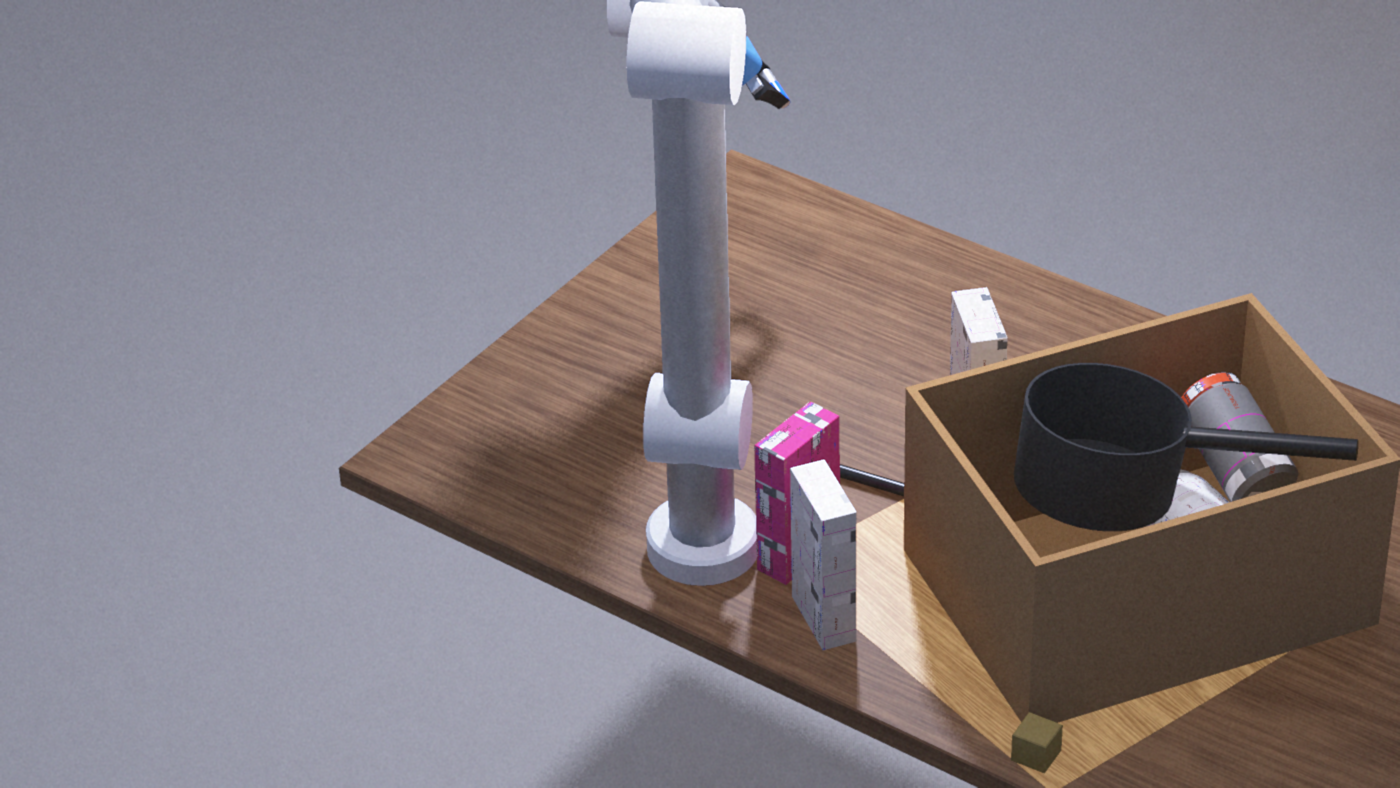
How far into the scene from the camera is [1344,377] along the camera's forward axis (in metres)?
5.03

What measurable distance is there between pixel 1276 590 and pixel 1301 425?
0.21 metres

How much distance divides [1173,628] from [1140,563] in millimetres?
110

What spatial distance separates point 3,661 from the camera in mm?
4613

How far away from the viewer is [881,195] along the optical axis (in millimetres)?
5440

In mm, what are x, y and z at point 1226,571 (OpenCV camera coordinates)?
(520, 175, 3247)

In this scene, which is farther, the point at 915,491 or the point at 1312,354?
the point at 1312,354

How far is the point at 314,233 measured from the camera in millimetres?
5402

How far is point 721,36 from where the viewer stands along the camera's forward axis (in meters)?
3.08

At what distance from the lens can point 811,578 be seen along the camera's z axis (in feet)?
11.00

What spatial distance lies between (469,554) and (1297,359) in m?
1.70

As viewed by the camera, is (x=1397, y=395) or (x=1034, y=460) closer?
(x=1034, y=460)

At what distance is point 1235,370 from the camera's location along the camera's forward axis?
3.51 metres

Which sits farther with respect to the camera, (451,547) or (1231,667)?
(451,547)

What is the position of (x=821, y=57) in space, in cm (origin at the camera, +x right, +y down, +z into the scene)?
(21.3, -59.1, 577.5)

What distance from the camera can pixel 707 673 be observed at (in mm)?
4553

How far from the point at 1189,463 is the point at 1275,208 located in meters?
1.89
